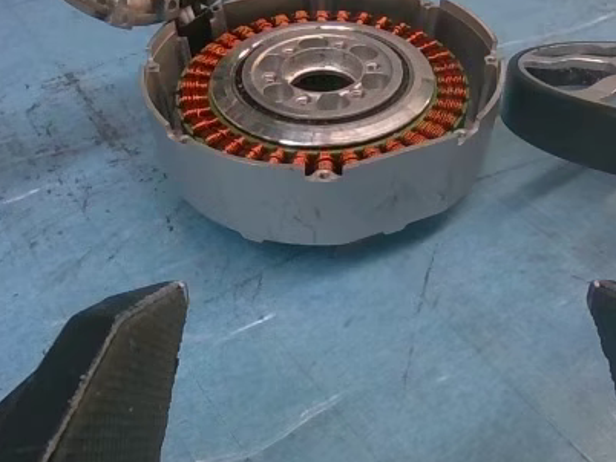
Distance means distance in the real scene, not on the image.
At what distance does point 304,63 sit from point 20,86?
0.106 m

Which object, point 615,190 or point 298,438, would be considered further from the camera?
point 615,190

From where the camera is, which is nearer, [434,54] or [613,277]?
[613,277]

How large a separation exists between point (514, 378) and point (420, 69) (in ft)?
0.279

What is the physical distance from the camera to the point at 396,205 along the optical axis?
0.471 ft

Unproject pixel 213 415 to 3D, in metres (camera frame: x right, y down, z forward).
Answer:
(-0.020, 0.039, 0.127)

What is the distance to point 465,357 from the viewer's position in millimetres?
135

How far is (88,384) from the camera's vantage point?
0.067 metres

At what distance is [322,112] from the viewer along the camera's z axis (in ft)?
0.503

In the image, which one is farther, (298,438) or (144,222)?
(144,222)

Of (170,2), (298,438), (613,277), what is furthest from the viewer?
(170,2)

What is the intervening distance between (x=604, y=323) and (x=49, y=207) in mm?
144

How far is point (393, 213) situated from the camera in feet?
0.475

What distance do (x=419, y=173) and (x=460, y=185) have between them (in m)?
0.017

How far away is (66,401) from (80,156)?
0.135 metres

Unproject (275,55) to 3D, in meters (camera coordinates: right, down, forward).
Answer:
(-0.009, -0.048, 0.172)

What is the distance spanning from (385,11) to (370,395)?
0.400 ft

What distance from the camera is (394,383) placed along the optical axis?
13.1 centimetres

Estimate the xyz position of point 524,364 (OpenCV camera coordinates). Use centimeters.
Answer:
(4.8, 3.0, 13.3)

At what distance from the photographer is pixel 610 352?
9.4 cm

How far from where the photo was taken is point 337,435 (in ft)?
0.403

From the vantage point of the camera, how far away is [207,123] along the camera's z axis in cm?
15.4

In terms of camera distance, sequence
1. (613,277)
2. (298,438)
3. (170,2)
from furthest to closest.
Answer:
(170,2), (613,277), (298,438)
